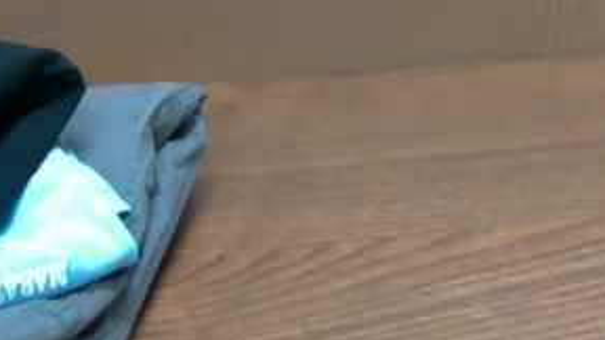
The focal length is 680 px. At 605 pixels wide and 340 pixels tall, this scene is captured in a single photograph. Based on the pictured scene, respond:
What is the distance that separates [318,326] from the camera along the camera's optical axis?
0.346m

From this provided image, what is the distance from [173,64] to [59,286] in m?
0.343

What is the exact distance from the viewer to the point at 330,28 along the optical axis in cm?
59.6

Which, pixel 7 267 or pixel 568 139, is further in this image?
pixel 568 139

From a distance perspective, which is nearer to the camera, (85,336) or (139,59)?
(85,336)

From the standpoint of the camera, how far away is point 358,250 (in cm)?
39.5

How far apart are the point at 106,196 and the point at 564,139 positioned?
32.0 centimetres

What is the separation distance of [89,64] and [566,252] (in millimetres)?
434

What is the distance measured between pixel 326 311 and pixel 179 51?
33.2cm

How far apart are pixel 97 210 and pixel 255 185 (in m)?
0.158

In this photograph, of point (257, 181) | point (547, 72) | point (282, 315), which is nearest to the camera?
point (282, 315)

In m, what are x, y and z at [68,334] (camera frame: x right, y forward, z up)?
(-0.095, 0.291, -0.068)

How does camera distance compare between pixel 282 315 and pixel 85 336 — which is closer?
pixel 85 336

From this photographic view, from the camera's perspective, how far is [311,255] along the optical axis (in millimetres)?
397

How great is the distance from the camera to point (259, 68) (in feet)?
2.029

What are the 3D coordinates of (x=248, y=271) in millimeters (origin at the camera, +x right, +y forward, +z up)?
(-29, 390, -57)

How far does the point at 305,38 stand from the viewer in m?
0.603

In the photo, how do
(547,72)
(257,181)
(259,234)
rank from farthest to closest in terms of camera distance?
(547,72), (257,181), (259,234)

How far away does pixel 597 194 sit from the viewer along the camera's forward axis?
0.419 m

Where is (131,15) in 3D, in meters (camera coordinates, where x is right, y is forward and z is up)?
(-0.143, 0.589, 0.130)

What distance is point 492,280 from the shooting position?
360 millimetres

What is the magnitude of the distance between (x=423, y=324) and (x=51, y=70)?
0.743 feet

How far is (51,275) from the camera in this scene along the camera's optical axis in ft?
0.991
